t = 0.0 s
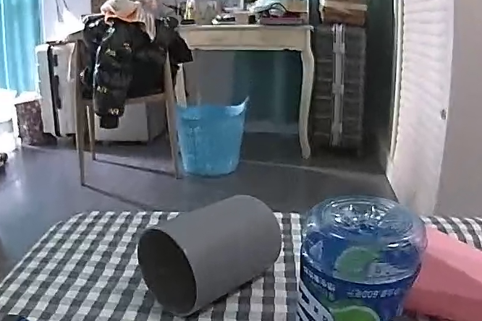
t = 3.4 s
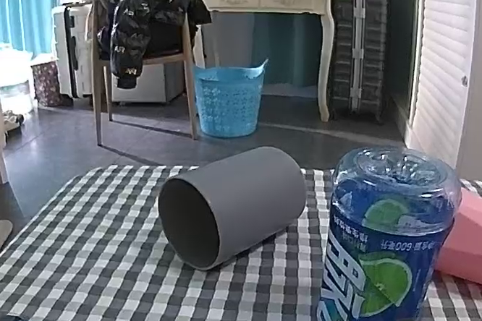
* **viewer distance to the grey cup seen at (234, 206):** 302 mm.
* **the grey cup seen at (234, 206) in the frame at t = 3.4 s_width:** 67 mm.
